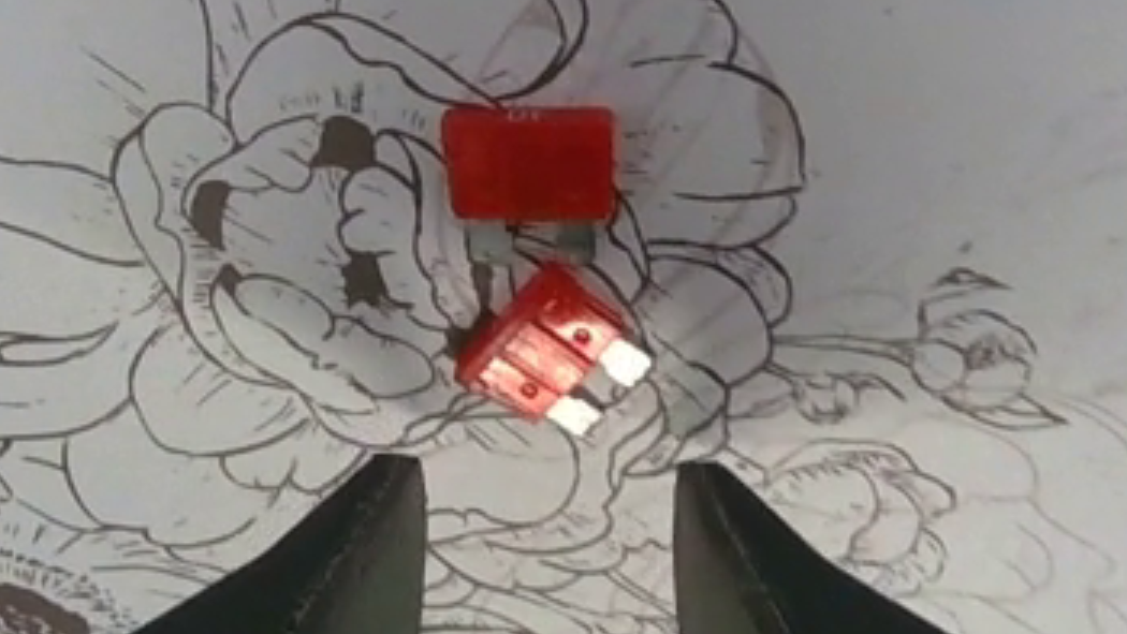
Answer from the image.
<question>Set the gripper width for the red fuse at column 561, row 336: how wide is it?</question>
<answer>1.8cm</answer>
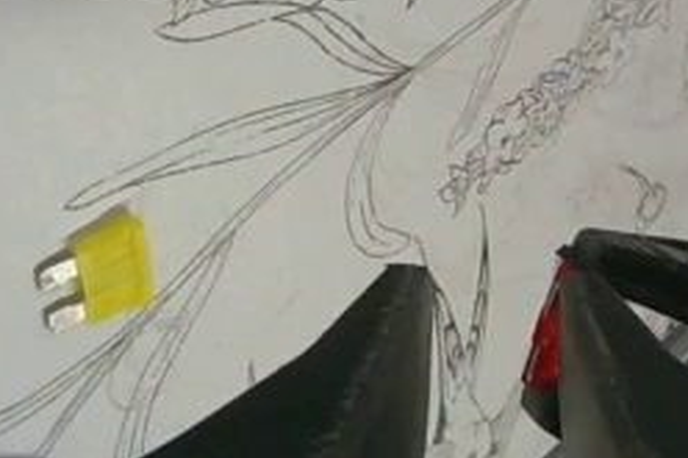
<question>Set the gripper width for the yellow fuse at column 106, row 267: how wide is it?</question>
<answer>1.8cm</answer>
